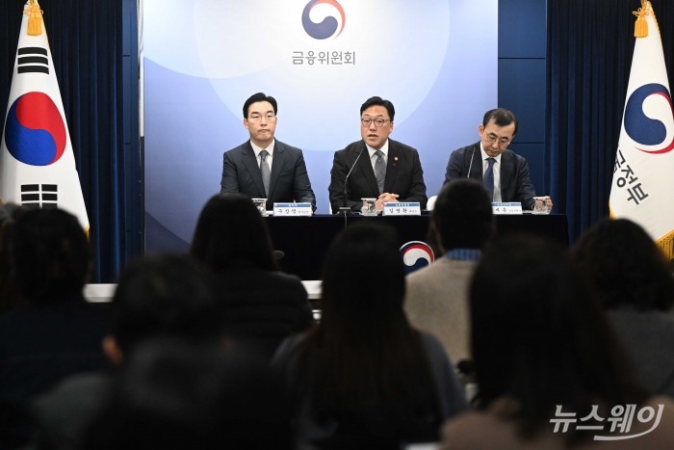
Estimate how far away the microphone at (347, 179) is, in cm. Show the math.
Edge pixels: (358, 152), (346, 213)
Physical size across the view ~ 36.3 cm
Size in the image = sqrt((358 - 346)**2 + (213 - 152)**2) = 62 px
Focal length ~ 1750 px
Distance = focal length * physical size / size in the image = 1750 * 36.3 / 62 = 1024.6 cm
